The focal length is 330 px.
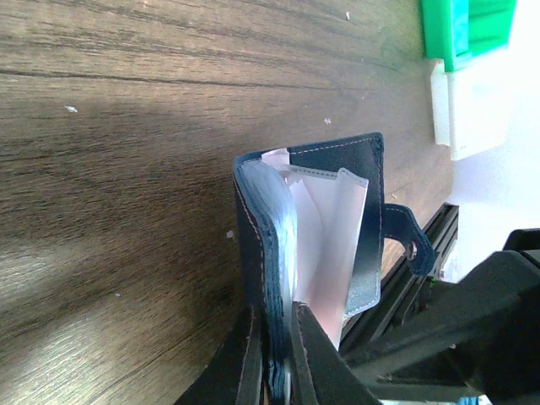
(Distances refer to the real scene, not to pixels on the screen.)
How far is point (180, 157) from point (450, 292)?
0.367 feet

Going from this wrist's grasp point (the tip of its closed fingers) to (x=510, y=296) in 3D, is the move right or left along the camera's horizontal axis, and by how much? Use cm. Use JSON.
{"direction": "right", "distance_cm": 8.0}

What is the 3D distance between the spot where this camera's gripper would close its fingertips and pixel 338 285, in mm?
48

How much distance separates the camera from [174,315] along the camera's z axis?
12.7cm

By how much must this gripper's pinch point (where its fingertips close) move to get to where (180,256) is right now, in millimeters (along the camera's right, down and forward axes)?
(-36, -15, 32)

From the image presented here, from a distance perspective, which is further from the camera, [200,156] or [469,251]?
[469,251]

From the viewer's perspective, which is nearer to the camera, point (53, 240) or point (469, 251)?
point (53, 240)

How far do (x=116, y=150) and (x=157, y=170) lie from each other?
0.63 inches

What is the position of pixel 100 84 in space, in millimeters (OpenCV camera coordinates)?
(-52, -36, 99)

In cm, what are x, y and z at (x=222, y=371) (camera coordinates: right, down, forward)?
(-0.9, 3.0, 5.9)

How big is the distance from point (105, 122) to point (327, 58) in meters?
0.15

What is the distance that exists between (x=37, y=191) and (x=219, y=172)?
0.07 m

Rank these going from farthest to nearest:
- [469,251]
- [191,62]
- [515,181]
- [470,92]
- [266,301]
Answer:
[469,251]
[515,181]
[470,92]
[191,62]
[266,301]

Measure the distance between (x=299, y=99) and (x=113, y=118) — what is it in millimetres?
109

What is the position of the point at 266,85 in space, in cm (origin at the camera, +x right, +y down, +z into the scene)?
(-0.4, -5.8, 16.1)

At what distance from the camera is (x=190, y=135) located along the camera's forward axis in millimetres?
127

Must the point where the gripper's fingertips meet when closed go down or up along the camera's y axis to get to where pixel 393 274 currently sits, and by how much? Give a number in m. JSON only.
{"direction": "down", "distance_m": 0.040}

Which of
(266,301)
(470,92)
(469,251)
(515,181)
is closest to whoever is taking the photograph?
(266,301)

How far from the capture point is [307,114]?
19.2 centimetres

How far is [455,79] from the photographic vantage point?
37.3 centimetres

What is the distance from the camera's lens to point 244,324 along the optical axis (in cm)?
7.8

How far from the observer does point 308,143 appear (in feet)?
0.64

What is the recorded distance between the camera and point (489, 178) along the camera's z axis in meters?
0.62

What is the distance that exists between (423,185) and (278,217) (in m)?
0.39

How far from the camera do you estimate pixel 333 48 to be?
0.21 meters

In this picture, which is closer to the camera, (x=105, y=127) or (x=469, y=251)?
(x=105, y=127)

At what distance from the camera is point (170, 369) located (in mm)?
127
